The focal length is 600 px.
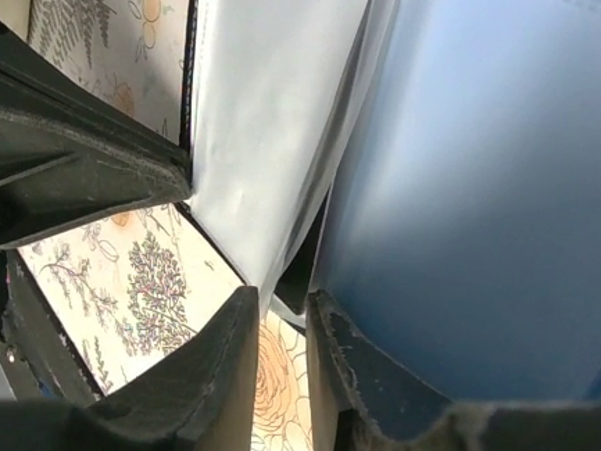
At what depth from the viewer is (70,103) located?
18.3 centimetres

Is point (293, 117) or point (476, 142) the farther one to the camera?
point (293, 117)

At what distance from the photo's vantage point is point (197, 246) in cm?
20.8

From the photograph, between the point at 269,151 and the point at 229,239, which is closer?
the point at 269,151

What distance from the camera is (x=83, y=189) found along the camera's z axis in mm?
195

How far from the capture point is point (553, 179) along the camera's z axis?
102 mm

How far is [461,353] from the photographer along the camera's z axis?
120mm

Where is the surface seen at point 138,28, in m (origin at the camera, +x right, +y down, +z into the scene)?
(-0.058, -0.071, 0.214)

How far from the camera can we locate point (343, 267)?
0.143m

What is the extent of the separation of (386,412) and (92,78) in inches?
8.73

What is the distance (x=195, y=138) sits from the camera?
0.608 ft

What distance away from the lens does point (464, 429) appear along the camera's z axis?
3.5cm

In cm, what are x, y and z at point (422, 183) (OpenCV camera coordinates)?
(2.5, -0.8, 12.2)

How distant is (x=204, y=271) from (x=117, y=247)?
0.072m

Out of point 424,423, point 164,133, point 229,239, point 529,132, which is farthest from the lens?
point 164,133

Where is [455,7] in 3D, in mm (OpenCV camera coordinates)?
(29, -40, 111)

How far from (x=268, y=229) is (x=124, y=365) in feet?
0.494

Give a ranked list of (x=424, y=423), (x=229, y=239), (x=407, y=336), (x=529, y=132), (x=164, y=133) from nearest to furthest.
(x=424, y=423)
(x=529, y=132)
(x=407, y=336)
(x=229, y=239)
(x=164, y=133)

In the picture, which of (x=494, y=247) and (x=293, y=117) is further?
(x=293, y=117)

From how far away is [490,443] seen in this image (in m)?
0.033

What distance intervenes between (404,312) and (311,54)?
6.4cm

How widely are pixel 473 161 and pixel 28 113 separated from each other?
130 millimetres
